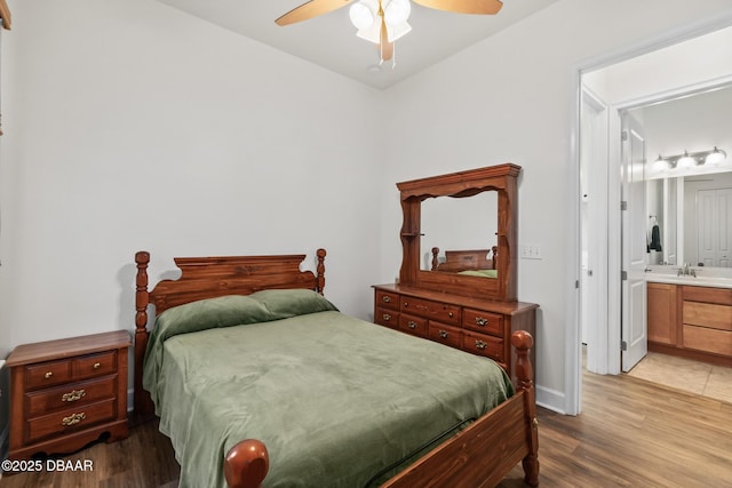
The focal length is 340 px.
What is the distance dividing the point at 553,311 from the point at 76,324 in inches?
133

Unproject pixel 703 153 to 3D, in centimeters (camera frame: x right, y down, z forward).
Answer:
(373, -100, 371)

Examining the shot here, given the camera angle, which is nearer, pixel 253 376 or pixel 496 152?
pixel 253 376

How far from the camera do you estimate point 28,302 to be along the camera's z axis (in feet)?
6.95

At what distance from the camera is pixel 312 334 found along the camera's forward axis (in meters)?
2.24

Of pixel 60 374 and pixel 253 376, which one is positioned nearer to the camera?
pixel 253 376

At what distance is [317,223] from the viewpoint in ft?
11.4

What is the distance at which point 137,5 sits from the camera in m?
2.49

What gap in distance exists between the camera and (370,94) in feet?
13.0

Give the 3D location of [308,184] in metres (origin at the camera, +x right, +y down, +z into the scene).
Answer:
(-0.59, -0.60, 3.42)

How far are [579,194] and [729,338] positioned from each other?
8.31 ft

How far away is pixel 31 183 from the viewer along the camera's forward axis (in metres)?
2.13

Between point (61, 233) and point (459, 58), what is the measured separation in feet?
11.5

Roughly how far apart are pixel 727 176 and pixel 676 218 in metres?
0.60

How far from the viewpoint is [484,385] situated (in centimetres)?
157

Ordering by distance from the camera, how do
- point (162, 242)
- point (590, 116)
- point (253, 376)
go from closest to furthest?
1. point (253, 376)
2. point (162, 242)
3. point (590, 116)

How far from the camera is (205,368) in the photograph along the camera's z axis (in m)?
1.64

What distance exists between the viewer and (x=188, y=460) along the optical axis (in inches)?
50.8

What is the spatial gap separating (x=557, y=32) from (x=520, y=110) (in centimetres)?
57

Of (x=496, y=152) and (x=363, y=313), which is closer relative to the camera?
(x=496, y=152)

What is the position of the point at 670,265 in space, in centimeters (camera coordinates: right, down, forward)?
(363, 26, 400)

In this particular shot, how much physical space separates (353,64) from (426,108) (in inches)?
34.0

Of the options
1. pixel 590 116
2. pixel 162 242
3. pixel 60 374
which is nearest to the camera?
pixel 60 374
